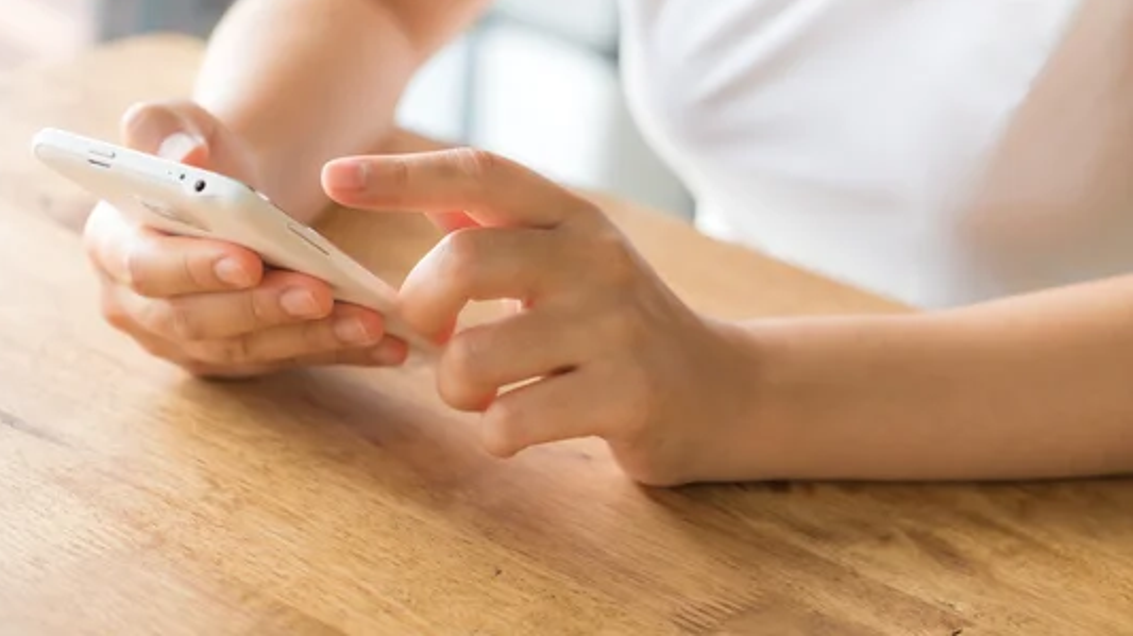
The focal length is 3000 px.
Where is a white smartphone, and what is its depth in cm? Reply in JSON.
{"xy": [215, 213], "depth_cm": 90.2}
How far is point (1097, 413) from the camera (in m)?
0.96
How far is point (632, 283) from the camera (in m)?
0.93
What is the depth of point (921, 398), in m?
0.95
